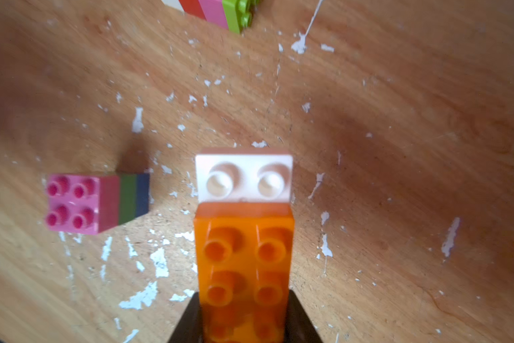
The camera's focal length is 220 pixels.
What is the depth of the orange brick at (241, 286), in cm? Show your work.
Real span ≈ 3.1 cm
Edges: (199, 286), (288, 287)
Apparent span = sqrt((288 - 199)^2 + (287 - 286)^2) = 89 px
Distance from the camera = focal length * real span / apparent span = 220 * 3.1 / 89 = 7.7 cm
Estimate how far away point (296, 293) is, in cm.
17.8
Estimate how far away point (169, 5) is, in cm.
17.9
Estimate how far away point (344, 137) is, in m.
0.171
